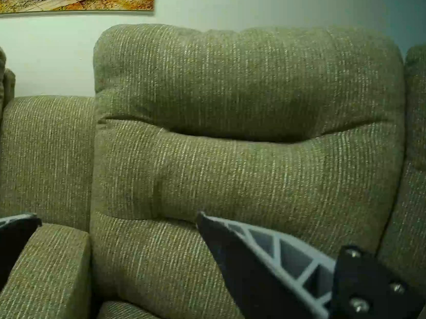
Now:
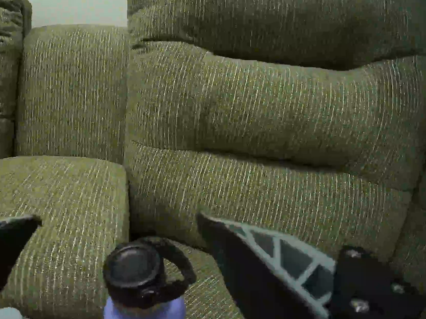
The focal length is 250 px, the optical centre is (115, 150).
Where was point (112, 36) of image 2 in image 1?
[82, 109]
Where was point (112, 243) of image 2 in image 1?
[54, 317]
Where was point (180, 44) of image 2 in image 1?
[136, 123]
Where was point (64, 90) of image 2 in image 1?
[37, 158]
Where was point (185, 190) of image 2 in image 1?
[141, 259]
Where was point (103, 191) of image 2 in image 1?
[57, 263]
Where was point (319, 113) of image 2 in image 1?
[260, 190]
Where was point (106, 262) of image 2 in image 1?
out of view
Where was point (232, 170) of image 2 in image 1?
[184, 240]
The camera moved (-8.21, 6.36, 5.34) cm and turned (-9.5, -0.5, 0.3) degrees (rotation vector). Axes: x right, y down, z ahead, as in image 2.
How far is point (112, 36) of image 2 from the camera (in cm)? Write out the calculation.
Same point in image 1: (82, 109)
Lens distortion: small
Without the rotation = (82, 109) rotated by (9.5, 0.5, -0.3) degrees = (83, 65)
Shift in x = 83 - 112 = -29 px
Pixels from centre = 83 - 115 = -32 px
Depth = (focal length × move right - pixels from centre × move ahead) / shift = (250 × (-8.21) - (-32) × 5.34) / (-29) = (-2052.5 - (-170.88)) / (-29) = -1881.62 / (-29) = 64.9 cm
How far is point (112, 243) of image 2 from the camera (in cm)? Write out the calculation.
Same point in image 1: (54, 317)
Lens distortion: too large to triangulate
Estimated depth ≈ 32.7 cm
